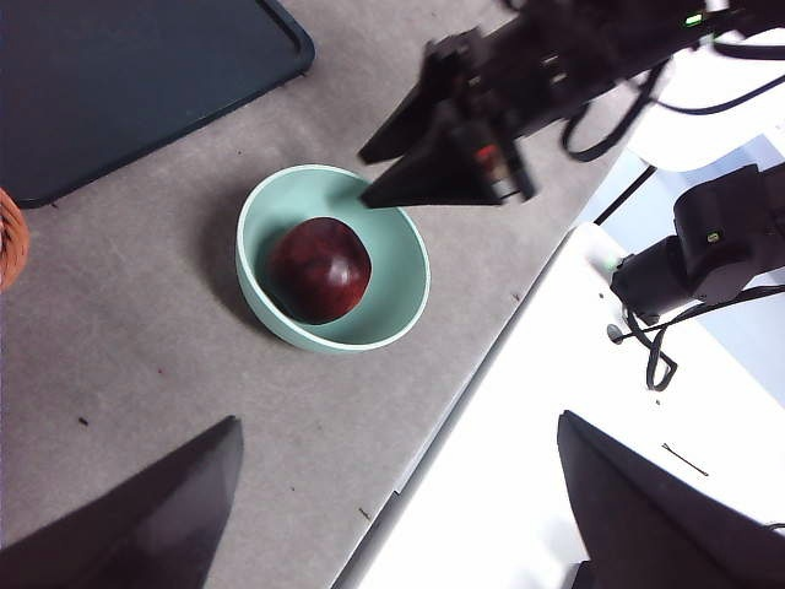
The TCP, moving up or down in the tool frame to center on the mint-green bowl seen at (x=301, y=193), needs to go 7 millimetres up.
Distance from the claw tips to the wicker basket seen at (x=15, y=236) is estimated at 208 millimetres.
The separation between the fingertips and the dark maroon plum measures 205 millimetres.
Measured sideways from the fingers, the position of the mint-green bowl is 66 millimetres to the left.
The fingertips would draw even with the mint-green bowl after a forward move of 254 millimetres.
